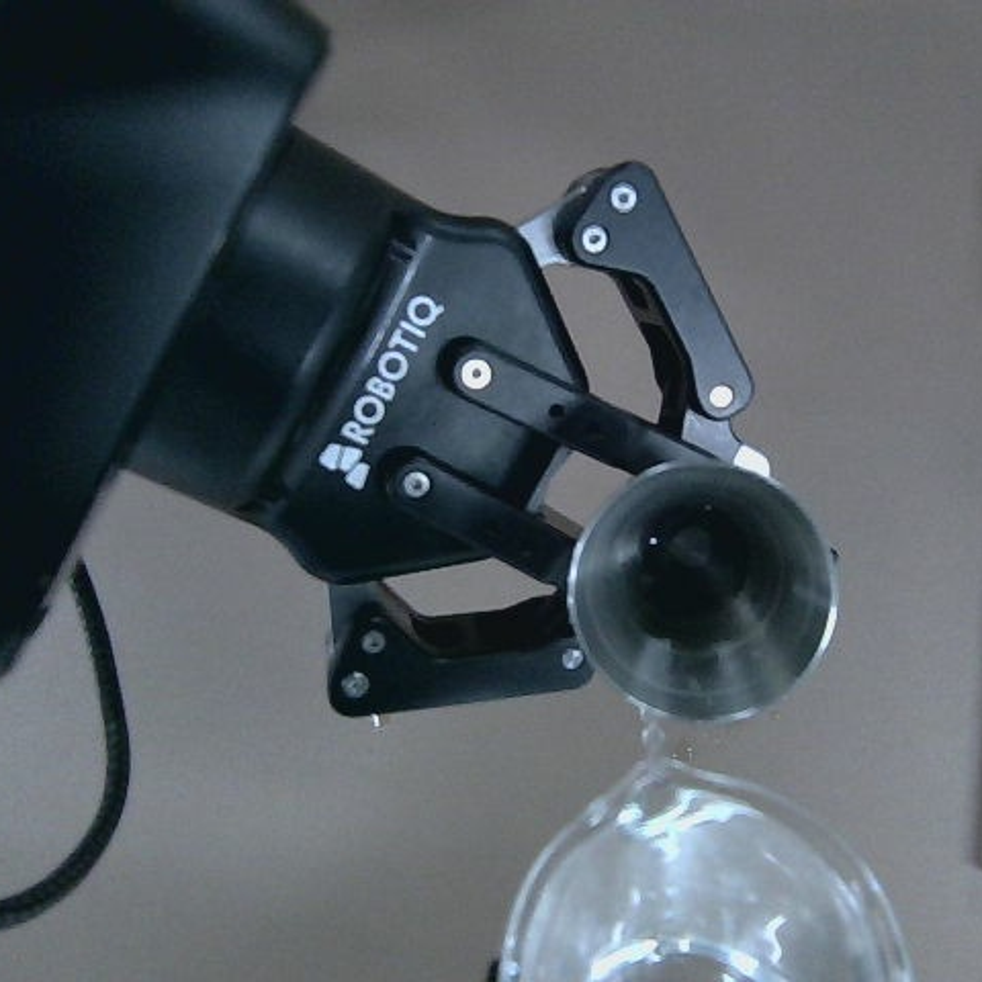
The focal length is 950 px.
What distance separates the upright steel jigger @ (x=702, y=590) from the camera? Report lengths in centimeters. 20.7 cm
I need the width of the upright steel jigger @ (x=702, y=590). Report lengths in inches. 1.8 in
